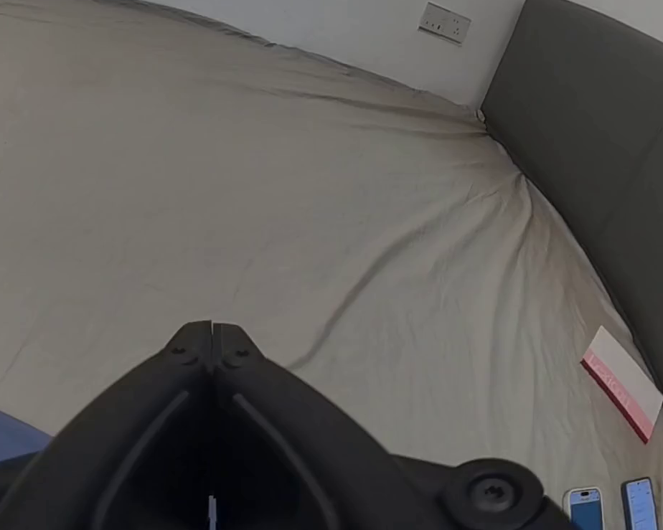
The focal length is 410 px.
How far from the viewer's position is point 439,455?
42.1cm

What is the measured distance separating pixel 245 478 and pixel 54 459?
45mm

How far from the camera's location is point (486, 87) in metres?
1.40

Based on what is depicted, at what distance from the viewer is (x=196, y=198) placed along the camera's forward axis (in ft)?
1.75

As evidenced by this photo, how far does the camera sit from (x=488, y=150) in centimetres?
117.0

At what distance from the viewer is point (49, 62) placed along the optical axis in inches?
24.08

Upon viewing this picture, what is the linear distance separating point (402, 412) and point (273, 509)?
38.7cm

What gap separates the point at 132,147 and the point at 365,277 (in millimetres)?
394

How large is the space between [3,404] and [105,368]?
9.9cm

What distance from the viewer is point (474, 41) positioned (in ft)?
4.18

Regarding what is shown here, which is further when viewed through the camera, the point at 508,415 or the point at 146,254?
the point at 508,415

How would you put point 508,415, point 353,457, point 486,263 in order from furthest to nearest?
1. point 486,263
2. point 508,415
3. point 353,457

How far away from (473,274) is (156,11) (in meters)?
1.17

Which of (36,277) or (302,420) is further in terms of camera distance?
(36,277)

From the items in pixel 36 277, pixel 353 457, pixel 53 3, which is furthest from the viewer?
pixel 53 3

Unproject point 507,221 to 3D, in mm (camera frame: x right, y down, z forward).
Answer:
(386, -74, 858)

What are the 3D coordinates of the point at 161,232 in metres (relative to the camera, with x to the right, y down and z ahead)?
(-0.204, -0.034, 0.463)

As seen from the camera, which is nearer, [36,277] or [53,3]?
[36,277]

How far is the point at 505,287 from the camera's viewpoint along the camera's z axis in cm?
68.1

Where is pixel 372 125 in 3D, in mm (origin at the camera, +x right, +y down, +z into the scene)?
(109, -327, 950)

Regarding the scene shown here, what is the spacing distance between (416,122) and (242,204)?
2.302ft

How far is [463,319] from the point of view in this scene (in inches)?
23.01

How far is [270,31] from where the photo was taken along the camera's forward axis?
116.5 cm
